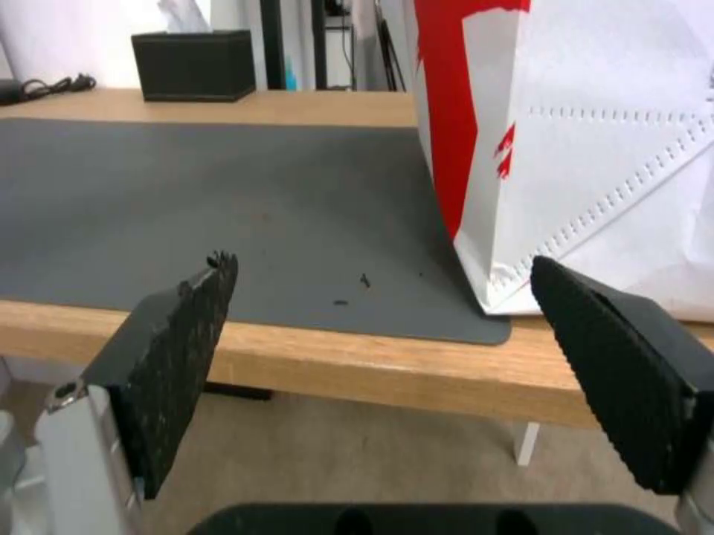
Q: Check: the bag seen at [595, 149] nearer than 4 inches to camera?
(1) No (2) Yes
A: (1) No
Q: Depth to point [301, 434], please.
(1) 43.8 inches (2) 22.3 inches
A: (1) 43.8 inches
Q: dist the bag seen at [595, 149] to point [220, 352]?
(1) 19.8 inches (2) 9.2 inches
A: (2) 9.2 inches
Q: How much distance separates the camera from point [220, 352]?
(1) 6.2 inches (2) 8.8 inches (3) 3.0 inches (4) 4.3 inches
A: (2) 8.8 inches
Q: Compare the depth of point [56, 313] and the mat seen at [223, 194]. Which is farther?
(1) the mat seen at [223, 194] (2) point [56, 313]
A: (1) the mat seen at [223, 194]
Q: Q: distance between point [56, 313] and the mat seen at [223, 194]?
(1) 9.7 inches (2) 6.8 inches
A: (2) 6.8 inches
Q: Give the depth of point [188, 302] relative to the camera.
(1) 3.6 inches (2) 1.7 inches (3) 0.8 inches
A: (1) 3.6 inches
